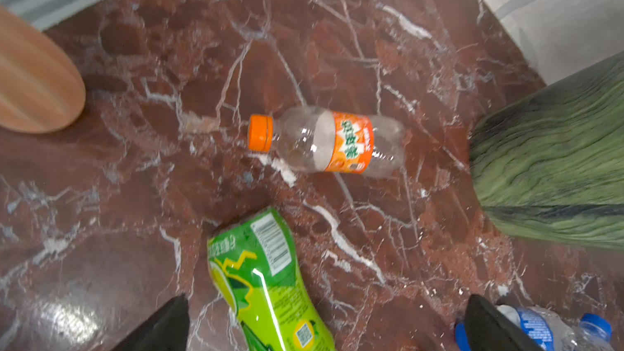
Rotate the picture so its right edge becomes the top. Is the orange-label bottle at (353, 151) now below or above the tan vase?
Above
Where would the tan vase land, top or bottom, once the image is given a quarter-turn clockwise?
Top
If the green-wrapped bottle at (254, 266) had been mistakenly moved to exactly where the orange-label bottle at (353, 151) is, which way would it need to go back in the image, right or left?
Left
